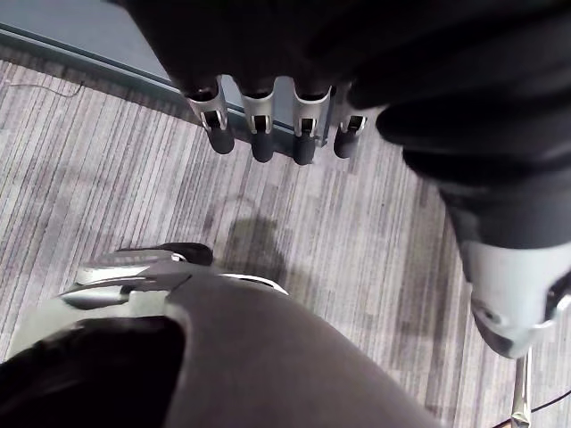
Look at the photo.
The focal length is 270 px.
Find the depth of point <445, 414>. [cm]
69.2 cm.
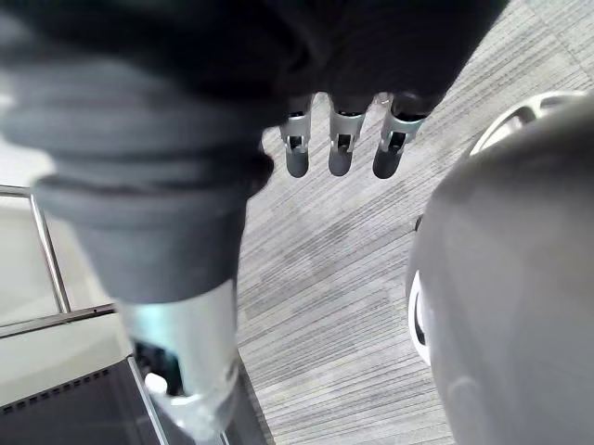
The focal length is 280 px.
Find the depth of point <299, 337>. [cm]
67.9 cm.
